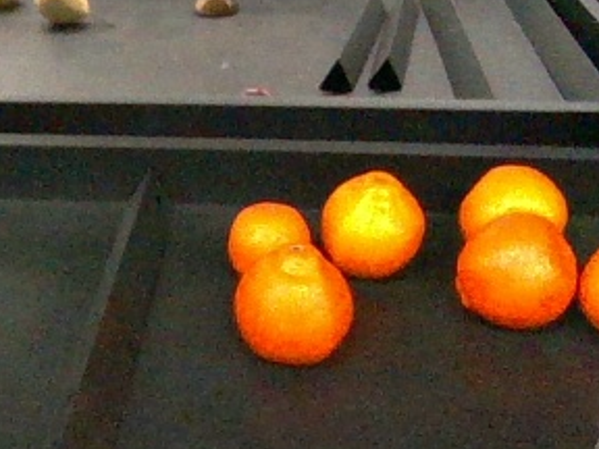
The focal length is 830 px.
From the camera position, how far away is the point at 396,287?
0.80 meters

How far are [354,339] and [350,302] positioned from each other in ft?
0.15

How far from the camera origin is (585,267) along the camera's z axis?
80.2 centimetres

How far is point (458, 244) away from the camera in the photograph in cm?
86.9

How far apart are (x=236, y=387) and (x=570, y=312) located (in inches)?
12.29

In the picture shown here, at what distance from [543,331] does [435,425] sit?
157 mm

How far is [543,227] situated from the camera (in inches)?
28.94

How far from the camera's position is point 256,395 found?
0.67 meters

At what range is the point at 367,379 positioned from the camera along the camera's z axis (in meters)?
0.69

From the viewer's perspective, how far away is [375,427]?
651mm

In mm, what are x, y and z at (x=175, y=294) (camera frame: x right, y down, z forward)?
(-118, 66, 778)

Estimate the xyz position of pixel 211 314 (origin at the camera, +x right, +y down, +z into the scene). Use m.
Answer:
(-0.081, 0.083, 0.754)

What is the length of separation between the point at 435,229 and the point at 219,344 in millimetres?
286

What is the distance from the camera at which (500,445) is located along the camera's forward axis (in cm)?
63.9

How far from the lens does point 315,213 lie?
88.9 cm

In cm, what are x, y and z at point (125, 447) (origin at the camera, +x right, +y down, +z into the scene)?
(-13.2, 17.1, 61.8)
